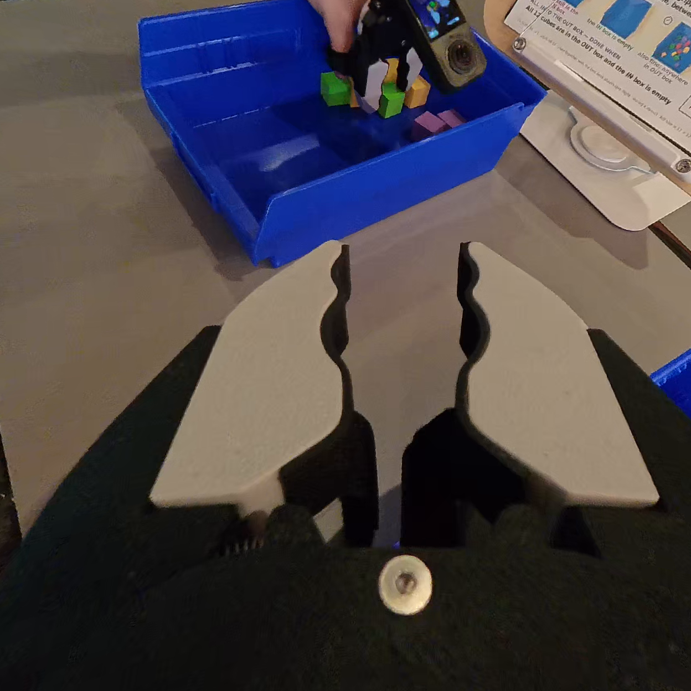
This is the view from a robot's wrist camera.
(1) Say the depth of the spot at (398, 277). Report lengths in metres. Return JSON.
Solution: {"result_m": 0.386}
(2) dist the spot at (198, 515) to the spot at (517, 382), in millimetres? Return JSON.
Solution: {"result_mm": 54}
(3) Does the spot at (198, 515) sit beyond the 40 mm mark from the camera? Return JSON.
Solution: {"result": true}
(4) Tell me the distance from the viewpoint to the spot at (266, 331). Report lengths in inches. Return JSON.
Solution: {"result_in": 3.8}
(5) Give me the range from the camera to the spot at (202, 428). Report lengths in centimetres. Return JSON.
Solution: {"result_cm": 7.9}
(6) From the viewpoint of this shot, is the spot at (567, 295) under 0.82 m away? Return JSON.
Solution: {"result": true}
